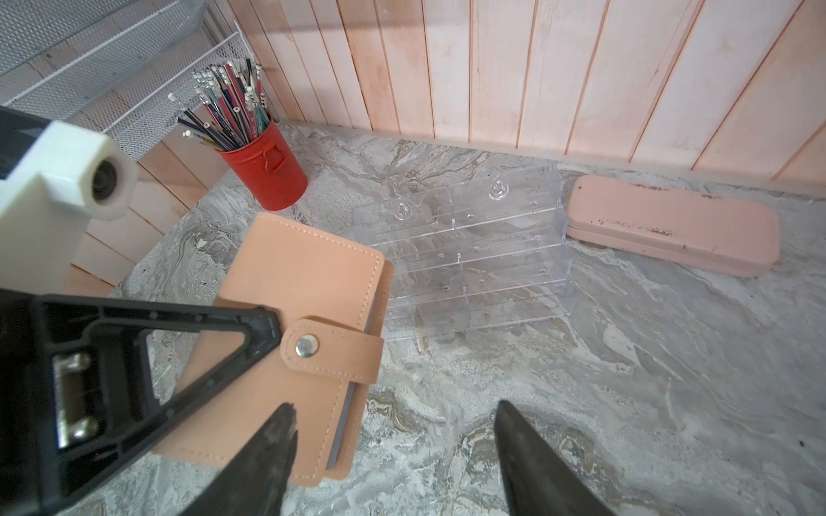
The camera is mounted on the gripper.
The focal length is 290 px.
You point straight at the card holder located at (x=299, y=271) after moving 47 mm left and 20 mm up.
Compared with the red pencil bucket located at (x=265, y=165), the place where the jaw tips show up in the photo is lower.
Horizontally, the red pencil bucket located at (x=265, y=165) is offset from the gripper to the left.
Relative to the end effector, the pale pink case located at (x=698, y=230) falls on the right.
